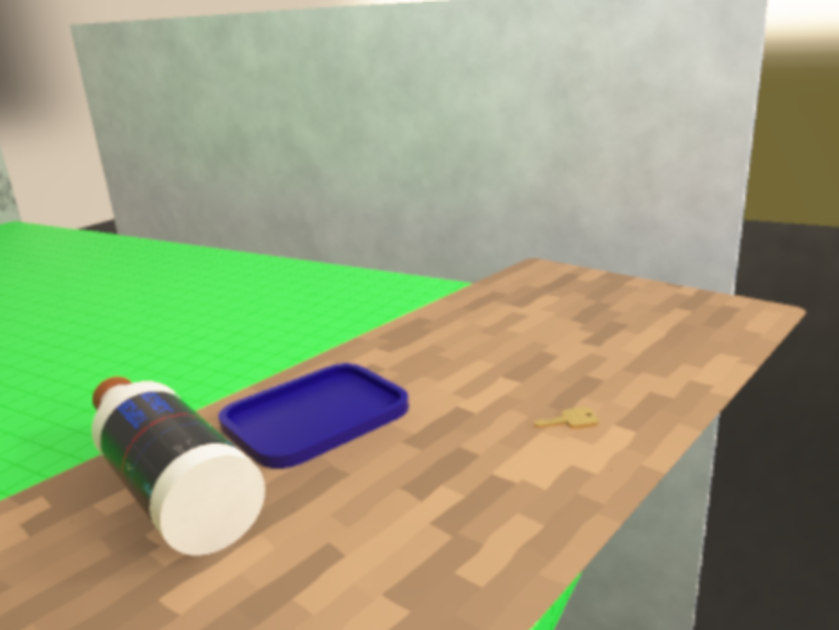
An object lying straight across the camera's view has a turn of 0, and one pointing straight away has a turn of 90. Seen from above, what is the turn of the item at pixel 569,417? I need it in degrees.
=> about 9 deg
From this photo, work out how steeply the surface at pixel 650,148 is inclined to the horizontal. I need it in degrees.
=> about 90 deg
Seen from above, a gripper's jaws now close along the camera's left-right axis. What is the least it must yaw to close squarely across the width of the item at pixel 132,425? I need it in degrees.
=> about 37 deg
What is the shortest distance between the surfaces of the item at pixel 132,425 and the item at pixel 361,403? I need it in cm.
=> about 2.6 cm
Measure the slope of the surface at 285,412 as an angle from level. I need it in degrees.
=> about 0 deg
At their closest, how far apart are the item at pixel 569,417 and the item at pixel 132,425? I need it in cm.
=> about 19.2 cm
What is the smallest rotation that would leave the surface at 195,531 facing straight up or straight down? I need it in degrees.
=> about 90 deg
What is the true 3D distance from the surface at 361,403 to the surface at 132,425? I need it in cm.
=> about 16.8 cm
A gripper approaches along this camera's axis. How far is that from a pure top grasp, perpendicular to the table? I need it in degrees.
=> about 68 deg
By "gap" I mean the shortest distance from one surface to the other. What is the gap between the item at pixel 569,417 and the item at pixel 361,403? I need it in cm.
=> about 9.5 cm
